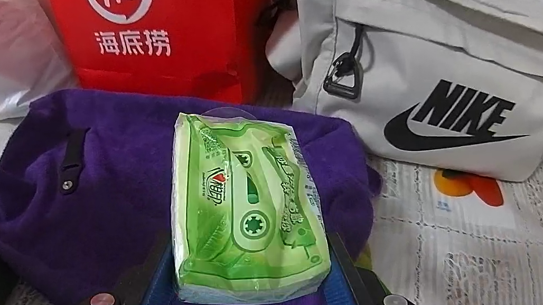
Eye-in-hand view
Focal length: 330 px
- Turn the image upside down: which of the green tissue pack or the grey Nike pouch at pixel [443, 66] would now appear higher?
[1] the grey Nike pouch [2] the green tissue pack
- 2
- Numbering them 1 and 2 from the left in this photo, which gets number 1, the purple pouch at pixel [74, 199] or the green tissue pack?
[1] the purple pouch [2] the green tissue pack
- 1
- Which direction, left or right, in the image should the grey Nike pouch at pixel [443, 66] be carried to place it onto the green tissue pack?
[1] right [2] left
- 2
- Under the convention that brightness falls off with distance from the lens in a depth image, which object shows up more brightly, the green tissue pack or the purple pouch at pixel [74, 199]?
[1] the green tissue pack [2] the purple pouch
- 1
- Mirror the photo across its vertical centre line. From the grey Nike pouch at pixel [443, 66], which way is the purple pouch at pixel [74, 199] now, left or right?
[1] right [2] left
- 1
